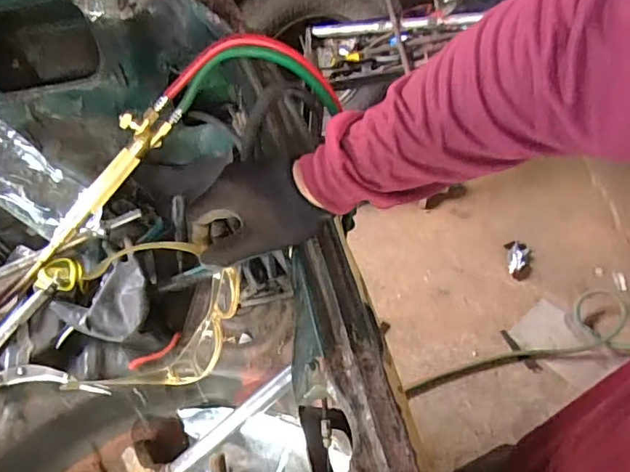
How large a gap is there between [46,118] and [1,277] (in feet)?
0.89

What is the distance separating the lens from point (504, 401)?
59.83 inches

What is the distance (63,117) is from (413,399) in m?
1.16

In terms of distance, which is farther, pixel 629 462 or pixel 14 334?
pixel 14 334

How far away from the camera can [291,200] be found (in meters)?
0.47

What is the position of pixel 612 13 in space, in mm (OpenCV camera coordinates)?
(174, -130, 341)

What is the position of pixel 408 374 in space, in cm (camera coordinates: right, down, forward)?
(27.2, 41.2, 155.3)

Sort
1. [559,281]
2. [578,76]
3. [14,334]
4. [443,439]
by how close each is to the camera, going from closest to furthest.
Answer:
[578,76]
[14,334]
[443,439]
[559,281]

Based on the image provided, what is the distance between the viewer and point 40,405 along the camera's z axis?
64.0 cm

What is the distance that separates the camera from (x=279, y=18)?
6.083 ft

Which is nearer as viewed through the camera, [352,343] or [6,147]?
[352,343]

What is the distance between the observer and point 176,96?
0.73 meters

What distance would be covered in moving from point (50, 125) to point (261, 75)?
15.34 inches

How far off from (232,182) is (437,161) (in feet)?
0.59

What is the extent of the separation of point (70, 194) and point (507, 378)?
131.4cm

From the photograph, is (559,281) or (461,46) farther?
(559,281)

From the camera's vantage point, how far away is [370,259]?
185.4cm

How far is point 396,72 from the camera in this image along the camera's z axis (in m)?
1.63

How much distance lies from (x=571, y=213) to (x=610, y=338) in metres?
0.47

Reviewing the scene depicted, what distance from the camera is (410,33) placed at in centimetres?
164.9

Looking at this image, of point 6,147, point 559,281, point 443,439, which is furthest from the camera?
point 559,281

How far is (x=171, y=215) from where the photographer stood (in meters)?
0.82

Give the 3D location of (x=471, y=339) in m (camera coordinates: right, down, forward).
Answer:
(0.476, 0.324, 1.651)
